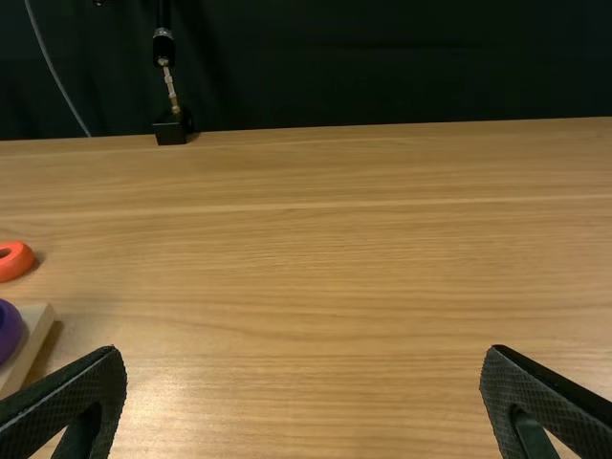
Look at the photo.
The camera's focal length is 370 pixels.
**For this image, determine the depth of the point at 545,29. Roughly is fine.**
58 centimetres

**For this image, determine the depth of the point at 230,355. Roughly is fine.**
27 centimetres

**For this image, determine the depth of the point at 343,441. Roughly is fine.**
22 centimetres

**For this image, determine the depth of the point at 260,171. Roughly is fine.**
49 centimetres

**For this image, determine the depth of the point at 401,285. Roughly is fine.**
31 centimetres

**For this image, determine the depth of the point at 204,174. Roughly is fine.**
49 centimetres

